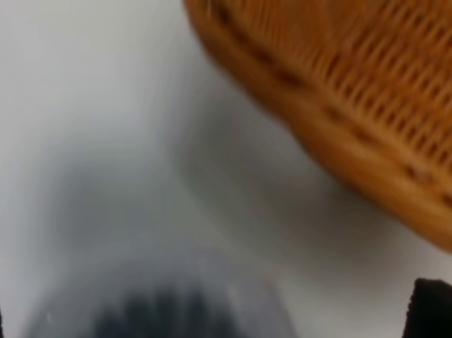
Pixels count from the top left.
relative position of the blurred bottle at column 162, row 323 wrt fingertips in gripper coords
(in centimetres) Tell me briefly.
Should be 1.4 cm left, 6.0 cm down and 7.6 cm forward.
